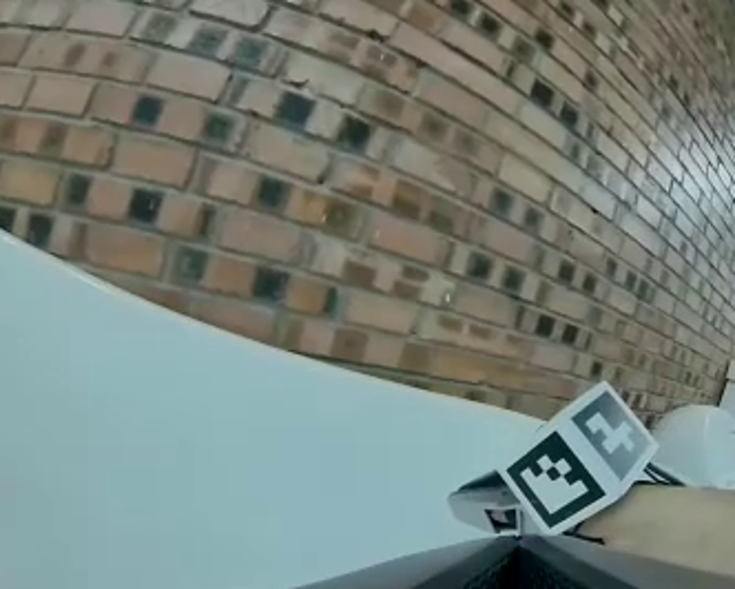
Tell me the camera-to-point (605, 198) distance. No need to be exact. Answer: Roughly 0.58 m.
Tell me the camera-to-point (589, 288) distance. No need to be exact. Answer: Roughly 0.60 m.
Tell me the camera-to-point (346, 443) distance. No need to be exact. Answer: Roughly 0.45 m.
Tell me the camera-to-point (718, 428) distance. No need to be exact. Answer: Roughly 0.47 m.
